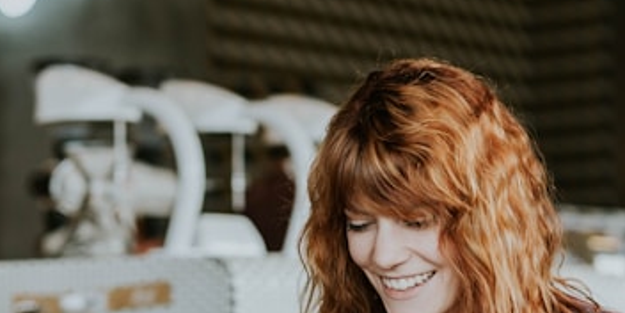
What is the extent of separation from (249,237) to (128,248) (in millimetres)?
218

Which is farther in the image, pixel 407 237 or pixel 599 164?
pixel 599 164

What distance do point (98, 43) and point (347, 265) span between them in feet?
14.2

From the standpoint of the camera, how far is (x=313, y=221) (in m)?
1.82

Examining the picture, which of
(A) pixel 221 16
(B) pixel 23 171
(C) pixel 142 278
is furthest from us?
(A) pixel 221 16

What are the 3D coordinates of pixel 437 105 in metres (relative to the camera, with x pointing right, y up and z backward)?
(0.13, 0.05, -1.71)

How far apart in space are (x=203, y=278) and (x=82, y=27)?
3.86 meters

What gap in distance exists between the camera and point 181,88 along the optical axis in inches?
119

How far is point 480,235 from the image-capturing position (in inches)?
67.2

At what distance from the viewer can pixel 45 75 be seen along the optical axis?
287 cm

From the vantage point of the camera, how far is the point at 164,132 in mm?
3037

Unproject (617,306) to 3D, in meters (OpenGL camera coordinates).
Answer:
(0.49, -0.24, -2.55)

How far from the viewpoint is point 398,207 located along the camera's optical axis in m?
1.70

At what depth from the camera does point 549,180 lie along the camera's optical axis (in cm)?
192

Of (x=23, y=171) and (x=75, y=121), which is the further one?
(x=23, y=171)

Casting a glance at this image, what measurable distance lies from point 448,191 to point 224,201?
1.96 metres

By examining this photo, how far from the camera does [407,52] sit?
824 centimetres

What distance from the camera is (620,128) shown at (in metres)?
8.93

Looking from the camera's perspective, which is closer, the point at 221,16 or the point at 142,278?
the point at 142,278

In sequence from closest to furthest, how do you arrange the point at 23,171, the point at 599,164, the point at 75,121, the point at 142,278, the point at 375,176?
1. the point at 375,176
2. the point at 142,278
3. the point at 75,121
4. the point at 23,171
5. the point at 599,164

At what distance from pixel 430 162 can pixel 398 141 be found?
0.14 ft

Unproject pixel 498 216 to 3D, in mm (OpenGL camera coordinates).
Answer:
(200, -64, -1722)

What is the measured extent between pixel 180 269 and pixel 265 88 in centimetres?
154
